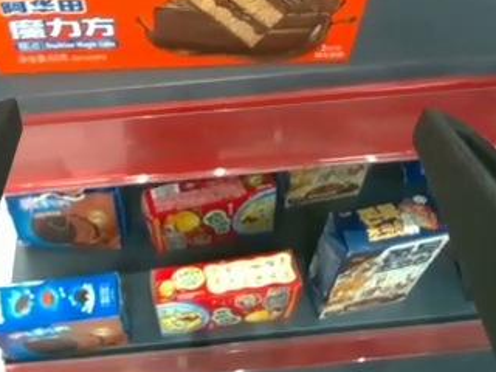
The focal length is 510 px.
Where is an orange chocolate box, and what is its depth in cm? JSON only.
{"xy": [216, 293], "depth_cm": 47.4}
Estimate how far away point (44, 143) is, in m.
0.228
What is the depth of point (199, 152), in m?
0.232
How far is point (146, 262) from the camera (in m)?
0.579
